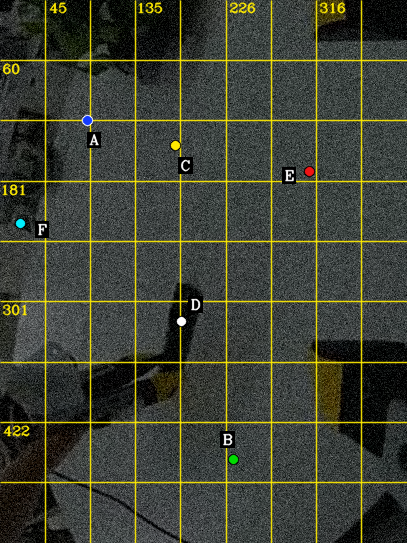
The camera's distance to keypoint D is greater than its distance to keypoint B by 8 cm.
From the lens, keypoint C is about 47 cm away.
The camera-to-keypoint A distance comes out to 78 cm.
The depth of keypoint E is 30 cm.
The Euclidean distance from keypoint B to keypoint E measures 31 cm.
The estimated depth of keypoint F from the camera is 217 cm.
